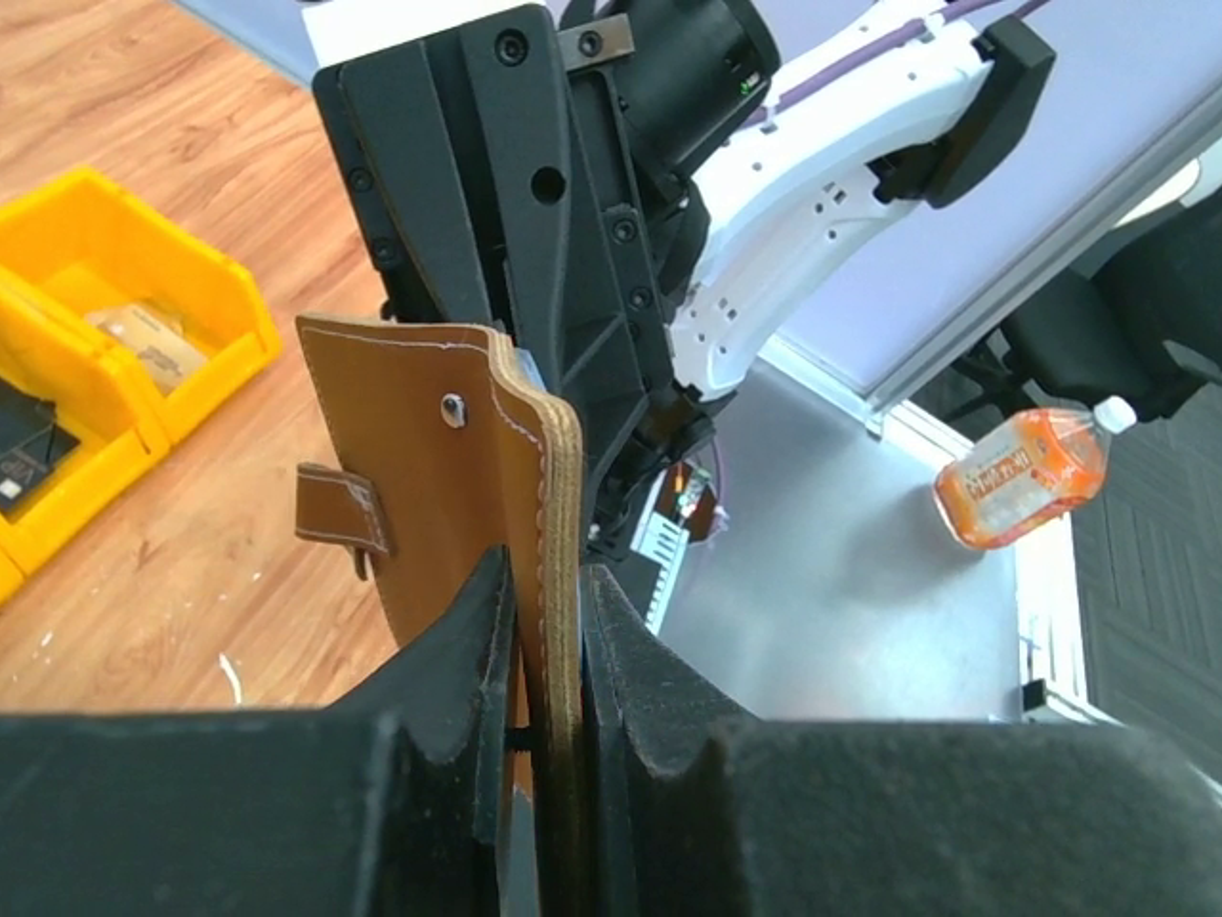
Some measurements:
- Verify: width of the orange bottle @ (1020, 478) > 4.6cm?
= Yes
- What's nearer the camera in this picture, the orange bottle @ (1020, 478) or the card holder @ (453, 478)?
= card holder
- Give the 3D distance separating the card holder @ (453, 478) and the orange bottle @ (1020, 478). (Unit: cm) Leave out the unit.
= 81.1
